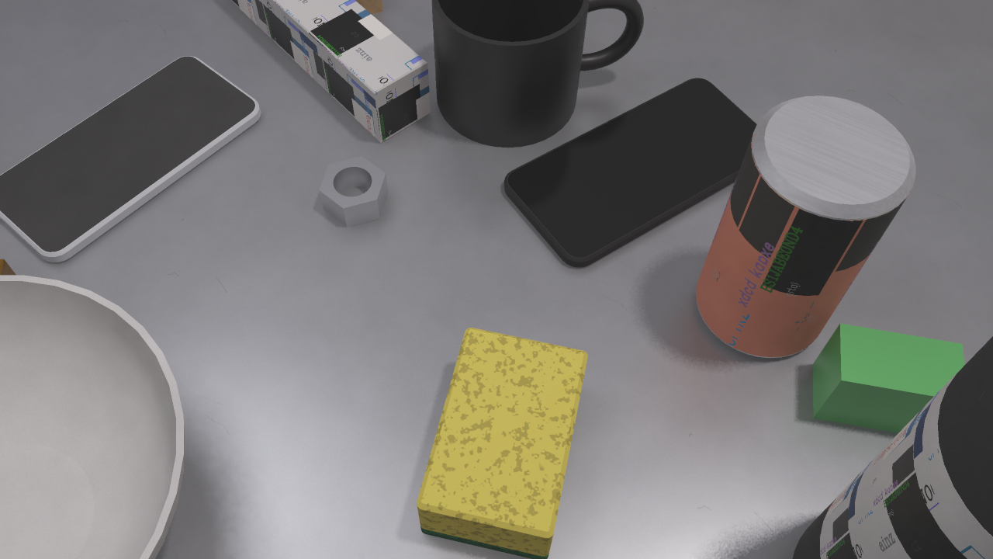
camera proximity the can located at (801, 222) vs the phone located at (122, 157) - the can
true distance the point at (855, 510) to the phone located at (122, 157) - 16 inches
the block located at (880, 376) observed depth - 16 inches
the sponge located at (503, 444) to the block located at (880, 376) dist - 7 inches
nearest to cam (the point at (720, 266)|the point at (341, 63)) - the point at (720, 266)
